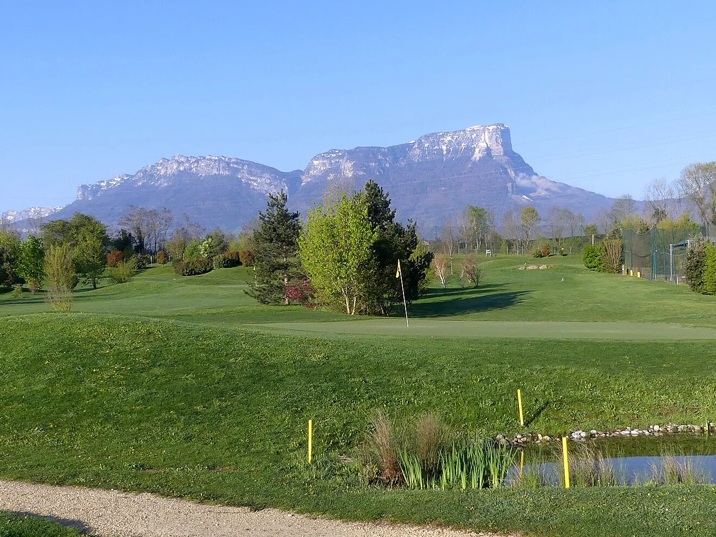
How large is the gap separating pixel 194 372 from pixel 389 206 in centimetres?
3208

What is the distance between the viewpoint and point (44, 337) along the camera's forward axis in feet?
71.7

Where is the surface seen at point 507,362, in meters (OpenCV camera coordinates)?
(4.04, 2.55, 21.42)

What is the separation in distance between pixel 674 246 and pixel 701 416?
47355 millimetres

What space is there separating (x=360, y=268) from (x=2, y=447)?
2703 centimetres

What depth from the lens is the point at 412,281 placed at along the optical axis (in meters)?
48.7

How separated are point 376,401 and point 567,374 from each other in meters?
5.60

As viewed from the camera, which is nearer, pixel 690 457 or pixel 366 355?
pixel 690 457

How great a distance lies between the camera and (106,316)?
2487cm

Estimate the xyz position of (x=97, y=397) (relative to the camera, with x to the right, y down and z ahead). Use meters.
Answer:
(-5.85, 2.89, 18.01)

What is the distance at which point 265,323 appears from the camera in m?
36.3

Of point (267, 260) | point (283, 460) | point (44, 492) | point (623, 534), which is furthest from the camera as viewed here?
point (267, 260)

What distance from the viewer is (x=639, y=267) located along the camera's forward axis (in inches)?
2823

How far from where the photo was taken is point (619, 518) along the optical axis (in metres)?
9.84

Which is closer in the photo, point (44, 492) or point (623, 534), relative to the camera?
point (623, 534)

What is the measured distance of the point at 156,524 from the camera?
1003 cm

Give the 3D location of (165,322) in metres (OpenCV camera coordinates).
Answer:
(-6.14, 1.71, 25.43)

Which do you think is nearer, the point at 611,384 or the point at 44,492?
the point at 44,492

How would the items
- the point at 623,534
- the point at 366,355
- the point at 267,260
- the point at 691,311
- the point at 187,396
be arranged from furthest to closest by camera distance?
1. the point at 267,260
2. the point at 691,311
3. the point at 366,355
4. the point at 187,396
5. the point at 623,534

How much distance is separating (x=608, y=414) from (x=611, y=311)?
2463cm

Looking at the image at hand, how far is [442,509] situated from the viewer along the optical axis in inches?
414

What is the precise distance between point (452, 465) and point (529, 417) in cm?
538

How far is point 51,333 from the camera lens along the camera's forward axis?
22.3 meters
